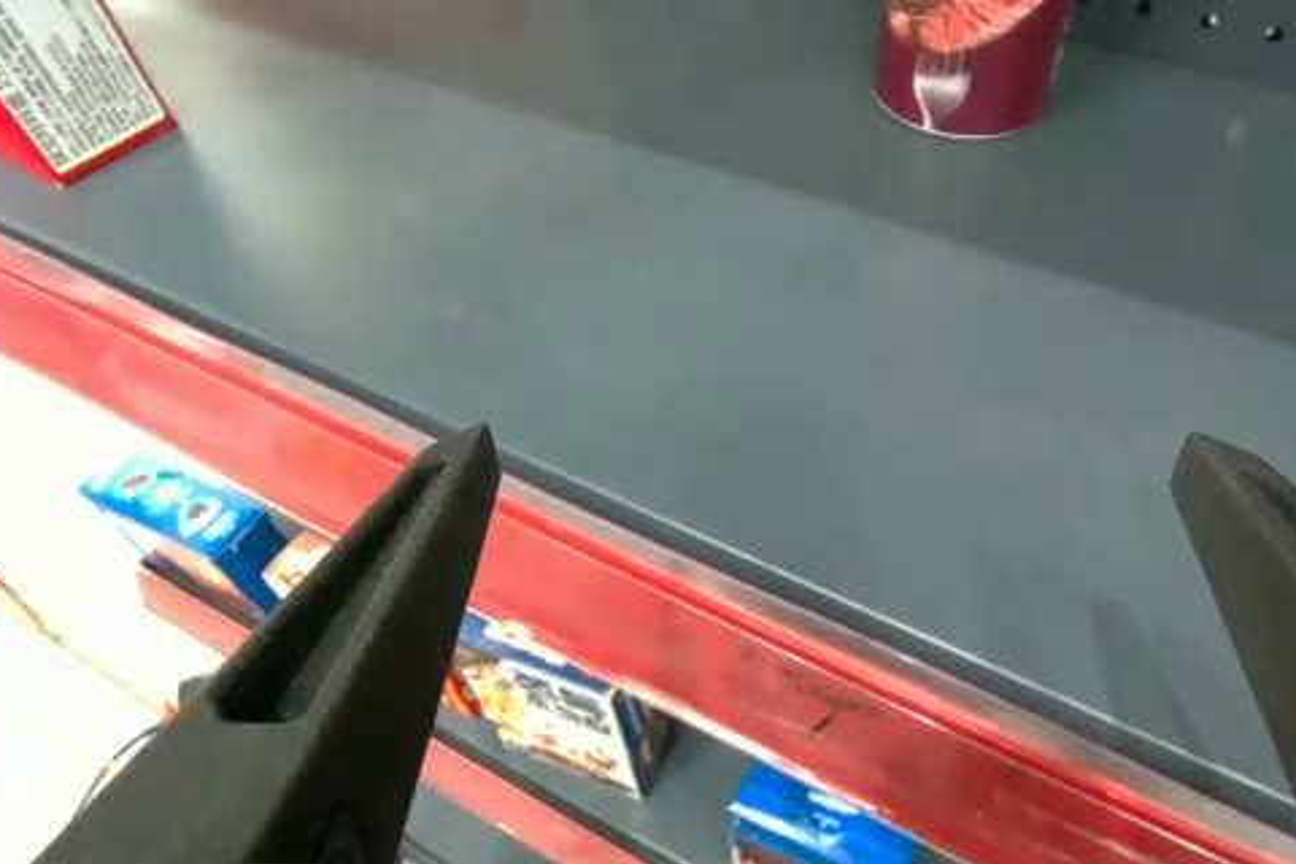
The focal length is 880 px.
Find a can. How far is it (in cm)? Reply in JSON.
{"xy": [973, 52], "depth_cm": 32.2}
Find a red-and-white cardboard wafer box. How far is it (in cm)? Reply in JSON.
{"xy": [36, 85], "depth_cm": 30.5}
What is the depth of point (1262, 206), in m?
0.341
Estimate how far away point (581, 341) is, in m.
0.285
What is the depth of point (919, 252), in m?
0.315
